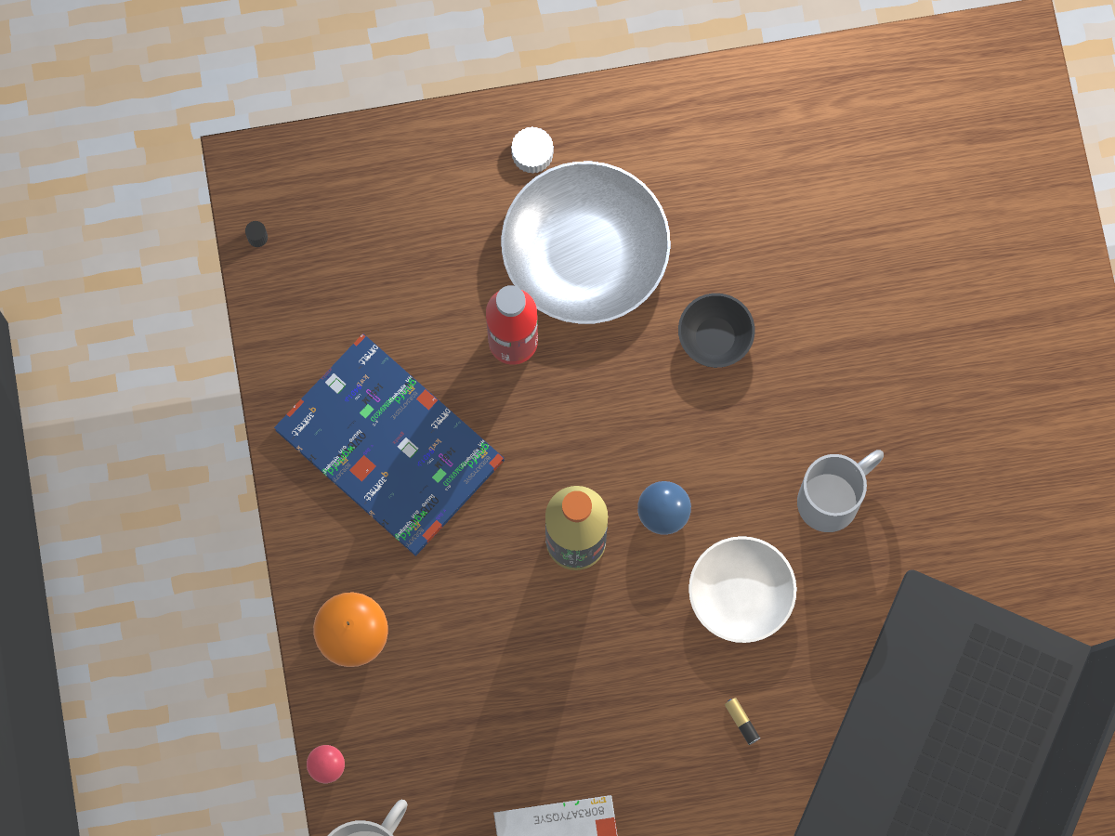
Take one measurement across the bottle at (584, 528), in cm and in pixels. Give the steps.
Real size ≈ 6.3 cm
Edge pixels: (545, 528), (607, 528)
Size in the image = 607 - 545 = 62 px
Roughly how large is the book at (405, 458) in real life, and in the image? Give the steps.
Real size ≈ 20.6 cm
Edge pixels: (319, 381), (460, 507)
Size in the image = √((460 - 319)² + (507 - 381)²) = 189 px
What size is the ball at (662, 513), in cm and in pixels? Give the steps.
Real size ≈ 5.5 cm
Edge pixels: (659, 533), (669, 482)
Size in the image = √((669 - 659)² + (533 - 482)²) = 52 px
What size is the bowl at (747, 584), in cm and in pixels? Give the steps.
Real size ≈ 11.1 cm
Edge pixels: (705, 626), (780, 552)
Size in the image = √((780 - 705)² + (626 - 552)²) = 105 px
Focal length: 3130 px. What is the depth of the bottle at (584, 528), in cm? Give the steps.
Distance from the camera = focal length × real size / size in the image = 3130 × 6.3 / 62 = 318.0 cm
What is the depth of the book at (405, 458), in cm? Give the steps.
Distance from the camera = focal length × real size / size in the image = 3130 × 20.6 / 189 = 341.2 cm
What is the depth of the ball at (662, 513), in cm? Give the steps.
Distance from the camera = focal length × real size / size in the image = 3130 × 5.5 / 52 = 331.1 cm
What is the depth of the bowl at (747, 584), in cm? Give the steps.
Distance from the camera = focal length × real size / size in the image = 3130 × 11.1 / 105 = 330.9 cm
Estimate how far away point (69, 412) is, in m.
4.030
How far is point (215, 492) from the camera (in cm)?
400.6
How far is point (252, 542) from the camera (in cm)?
399.2
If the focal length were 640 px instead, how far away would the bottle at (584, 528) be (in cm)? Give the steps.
Distance from the camera = focal length × real size / size in the image = 640 × 6.3 / 62 = 65.0 cm
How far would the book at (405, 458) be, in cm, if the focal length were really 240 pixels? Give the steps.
Distance from the camera = focal length × real size / size in the image = 240 × 20.6 / 189 = 26.2 cm
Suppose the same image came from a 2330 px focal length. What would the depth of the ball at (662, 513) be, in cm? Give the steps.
Distance from the camera = focal length × real size / size in the image = 2330 × 5.5 / 52 = 246.4 cm
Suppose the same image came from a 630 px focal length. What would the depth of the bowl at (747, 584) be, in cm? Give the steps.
Distance from the camera = focal length × real size / size in the image = 630 × 11.1 / 105 = 66.6 cm
